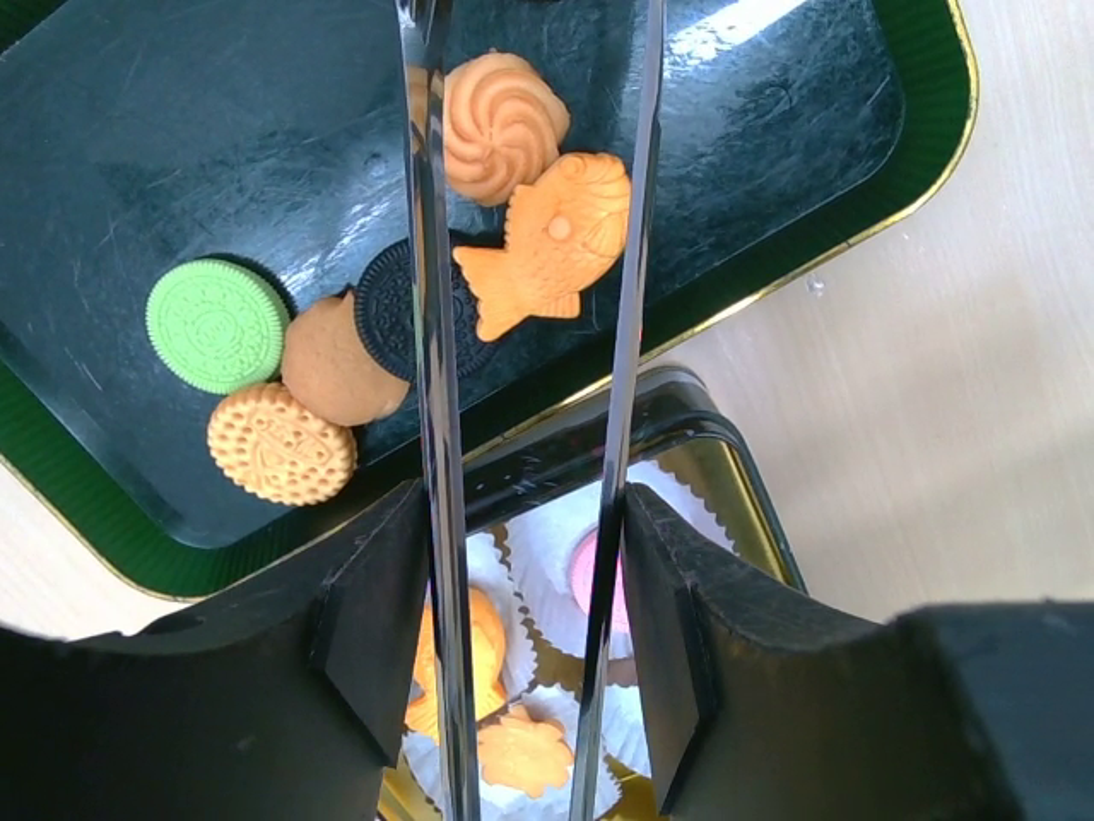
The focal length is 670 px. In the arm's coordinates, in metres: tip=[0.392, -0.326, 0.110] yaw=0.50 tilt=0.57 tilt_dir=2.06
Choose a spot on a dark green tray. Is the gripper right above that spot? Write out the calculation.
Dark green tray: at (925, 29)
Going straight down, the gripper lands at: (532, 401)
Gap right in the picture ≈ 0.109 m
Gap up in the picture ≈ 0.106 m
Picture right, in the arm's axes = (cos(yaw), sin(yaw)) = (cos(0.50), sin(0.50)) = (0.878, 0.479)
Picture up, in the arm's axes = (-sin(yaw), cos(yaw)) = (-0.479, 0.878)
Move = gap right * picture right + gap up * picture up = 0.109 * (0.878, 0.479) + 0.106 * (-0.479, 0.878) = (0.045, 0.145) m
Goal = tip + move = (0.392, -0.326) + (0.045, 0.145) = (0.437, -0.181) m
Distance to move = sqrt(0.045^2 + 0.145^2) = 0.152 m
Lined up (within 0.02 m)? 0.152 >= 0.02, so no
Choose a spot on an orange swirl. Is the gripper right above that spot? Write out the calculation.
Orange swirl: at (506, 124)
Going straight down, the gripper lands at: (532, 401)
Gap right in the picture ≈ -0.006 m
Gap up in the picture ≈ 0.082 m
Picture right, in the arm's axes = (cos(yaw), sin(yaw)) = (cos(0.50), sin(0.50)) = (0.878, 0.479)
Picture up, in the arm's axes = (-sin(yaw), cos(yaw)) = (-0.479, 0.878)
Move = gap right * picture right + gap up * picture up = -0.006 * (0.878, 0.479) + 0.082 * (-0.479, 0.878) = (-0.045, 0.069) m
Goal = tip + move = (0.392, -0.326) + (-0.045, 0.069) = (0.347, -0.257) m
Distance to move = sqrt((-0.045)^2 + 0.069^2) = 0.082 m
Lined up (within 0.02 m)? 0.082 >= 0.02, so no
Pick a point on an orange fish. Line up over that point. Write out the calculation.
Orange fish: at (568, 218)
Going straight down, the gripper lands at: (532, 401)
Gap right in the picture ≈ 0.011 m
Gap up in the picture ≈ 0.056 m
Picture right, in the arm's axes = (cos(yaw), sin(yaw)) = (cos(0.50), sin(0.50)) = (0.878, 0.479)
Picture up, in the arm's axes = (-sin(yaw), cos(yaw)) = (-0.479, 0.878)
Move = gap right * picture right + gap up * picture up = 0.011 * (0.878, 0.479) + 0.056 * (-0.479, 0.878) = (-0.017, 0.054) m
Goal = tip + move = (0.392, -0.326) + (-0.017, 0.054) = (0.375, -0.272) m
Distance to move = sqrt((-0.017)^2 + 0.054^2) = 0.057 m
Lined up before moving (within 0.02 m)? 0.057 >= 0.02, so no
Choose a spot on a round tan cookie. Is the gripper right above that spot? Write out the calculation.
Round tan cookie: at (270, 445)
Going straight down, the gripper lands at: (532, 401)
Gap right in the picture ≈ -0.086 m
Gap up in the picture ≈ -0.014 m
Picture right, in the arm's axes = (cos(yaw), sin(yaw)) = (cos(0.50), sin(0.50)) = (0.878, 0.479)
Picture up, in the arm's axes = (-sin(yaw), cos(yaw)) = (-0.479, 0.878)
Move = gap right * picture right + gap up * picture up = -0.086 * (0.878, 0.479) + (-0.014) * (-0.479, 0.878) = (-0.069, -0.053) m
Goal = tip + move = (0.392, -0.326) + (-0.069, -0.053) = (0.323, -0.379) m
Distance to move = sqrt((-0.069)^2 + (-0.053)^2) = 0.087 m
Lined up (within 0.02 m)? 0.087 >= 0.02, so no
